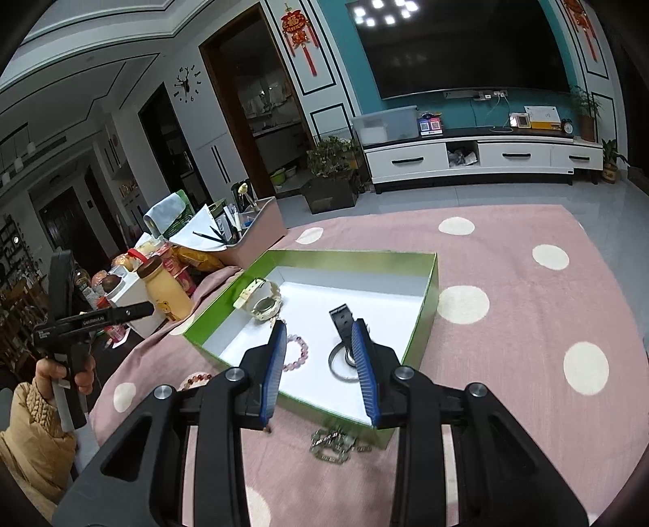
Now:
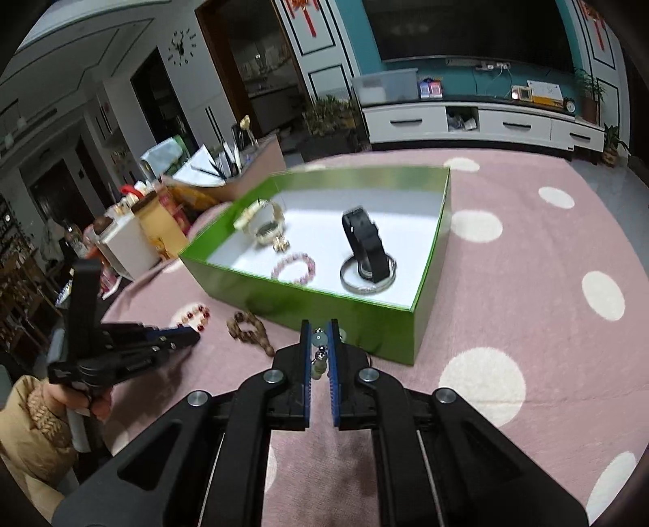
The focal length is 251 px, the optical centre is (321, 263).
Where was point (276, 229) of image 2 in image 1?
[273, 306]
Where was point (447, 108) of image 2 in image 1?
[447, 144]
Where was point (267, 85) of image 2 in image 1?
[272, 123]
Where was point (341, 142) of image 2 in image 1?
[344, 184]
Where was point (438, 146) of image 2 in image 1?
[440, 184]
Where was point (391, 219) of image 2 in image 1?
[378, 301]
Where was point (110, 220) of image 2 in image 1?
[118, 279]
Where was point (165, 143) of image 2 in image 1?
[169, 198]
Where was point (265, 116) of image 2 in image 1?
[270, 156]
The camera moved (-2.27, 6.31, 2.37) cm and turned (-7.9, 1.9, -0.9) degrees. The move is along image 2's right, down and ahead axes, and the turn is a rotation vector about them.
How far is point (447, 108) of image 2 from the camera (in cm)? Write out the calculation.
Same point in image 1: (447, 144)
Lens distortion: too large to triangulate
Depth by eye ≈ 134.5 cm
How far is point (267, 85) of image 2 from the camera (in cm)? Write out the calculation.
Same point in image 1: (272, 123)
Lens distortion: too large to triangulate
Depth by eye ≈ 334.3 cm
